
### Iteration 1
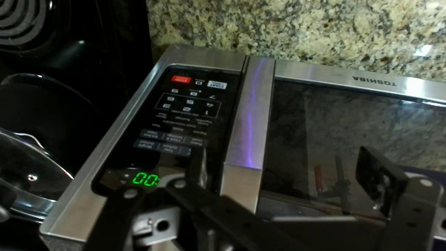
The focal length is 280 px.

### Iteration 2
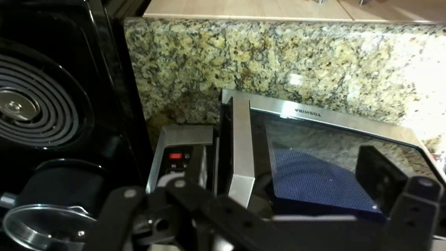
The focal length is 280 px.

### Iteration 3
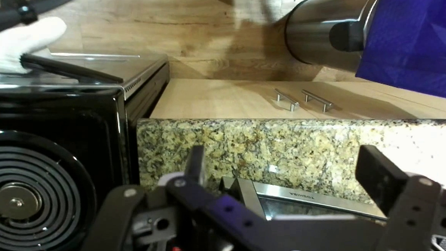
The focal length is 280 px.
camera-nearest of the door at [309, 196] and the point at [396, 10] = door at [309, 196]
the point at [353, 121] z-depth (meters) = 0.54
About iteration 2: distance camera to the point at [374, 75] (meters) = 0.47
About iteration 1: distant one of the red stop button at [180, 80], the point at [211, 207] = red stop button at [180, 80]
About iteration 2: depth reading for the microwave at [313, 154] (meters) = 0.48
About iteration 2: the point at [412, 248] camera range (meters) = 0.07
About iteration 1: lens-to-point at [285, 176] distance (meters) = 0.21
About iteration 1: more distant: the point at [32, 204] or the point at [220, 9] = point at [32, 204]
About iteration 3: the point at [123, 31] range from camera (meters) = 1.13
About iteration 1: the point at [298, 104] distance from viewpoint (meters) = 0.28
